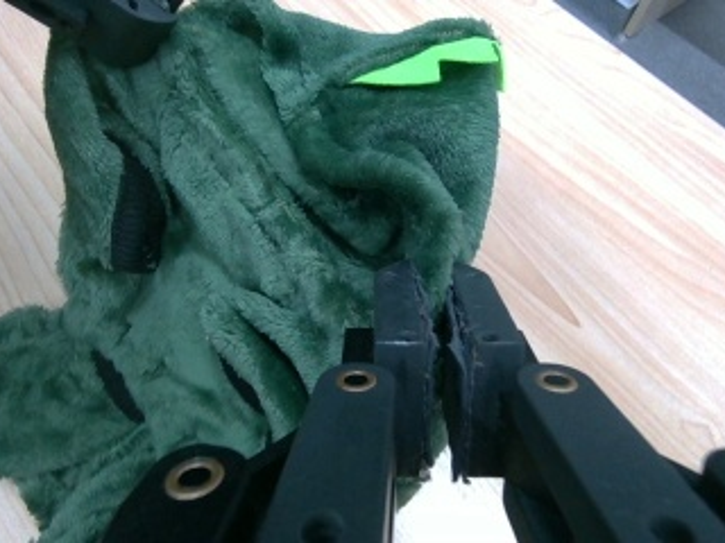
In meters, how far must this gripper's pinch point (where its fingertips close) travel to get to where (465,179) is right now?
0.028

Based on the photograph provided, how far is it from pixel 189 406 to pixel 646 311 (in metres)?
0.222

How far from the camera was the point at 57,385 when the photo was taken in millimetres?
195

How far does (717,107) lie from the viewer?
1088mm

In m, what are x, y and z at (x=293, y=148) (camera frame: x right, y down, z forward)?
(-0.017, -0.031, 0.126)

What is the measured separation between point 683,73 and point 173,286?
137.3cm

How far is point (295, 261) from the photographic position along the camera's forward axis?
0.115m

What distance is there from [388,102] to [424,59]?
1.3 centimetres

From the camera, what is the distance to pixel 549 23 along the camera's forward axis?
34.6 centimetres

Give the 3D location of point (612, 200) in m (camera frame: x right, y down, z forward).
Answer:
(0.145, -0.042, 0.278)

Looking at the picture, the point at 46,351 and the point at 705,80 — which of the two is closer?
the point at 46,351

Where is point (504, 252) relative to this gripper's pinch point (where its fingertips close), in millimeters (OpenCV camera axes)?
(61, -17, 148)

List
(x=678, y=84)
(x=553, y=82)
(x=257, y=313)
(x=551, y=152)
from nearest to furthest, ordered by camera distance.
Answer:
1. (x=257, y=313)
2. (x=551, y=152)
3. (x=553, y=82)
4. (x=678, y=84)

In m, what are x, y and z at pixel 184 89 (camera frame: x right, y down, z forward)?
(-0.050, -0.051, 0.141)

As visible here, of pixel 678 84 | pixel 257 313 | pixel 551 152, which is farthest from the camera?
pixel 678 84

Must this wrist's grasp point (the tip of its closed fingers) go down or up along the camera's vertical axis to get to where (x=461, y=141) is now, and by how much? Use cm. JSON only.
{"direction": "up", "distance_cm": 3.3}

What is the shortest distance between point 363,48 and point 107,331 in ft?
0.445

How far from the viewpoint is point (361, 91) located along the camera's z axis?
0.120 meters

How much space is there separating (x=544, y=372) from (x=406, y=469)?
25 millimetres

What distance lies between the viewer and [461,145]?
100 millimetres

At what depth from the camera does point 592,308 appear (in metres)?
0.247

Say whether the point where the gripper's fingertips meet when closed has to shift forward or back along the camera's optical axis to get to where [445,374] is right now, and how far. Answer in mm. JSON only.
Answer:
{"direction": "back", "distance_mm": 25}

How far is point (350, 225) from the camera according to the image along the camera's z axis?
11.8cm

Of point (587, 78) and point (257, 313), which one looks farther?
point (587, 78)

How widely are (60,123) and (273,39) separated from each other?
68mm

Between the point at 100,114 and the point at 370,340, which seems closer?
the point at 370,340

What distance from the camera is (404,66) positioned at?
0.374 ft
